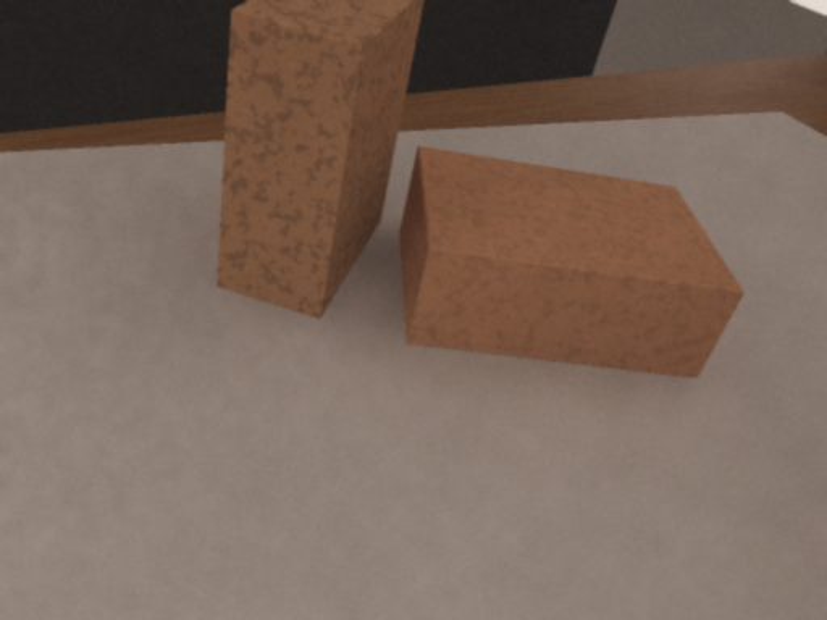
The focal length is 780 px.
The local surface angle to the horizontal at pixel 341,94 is 90°.
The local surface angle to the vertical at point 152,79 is 0°.
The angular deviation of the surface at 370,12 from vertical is 90°.
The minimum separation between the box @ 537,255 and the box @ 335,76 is 1.0 centimeters.
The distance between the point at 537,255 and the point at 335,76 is 9.3 centimeters.
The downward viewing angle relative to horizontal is 36°.
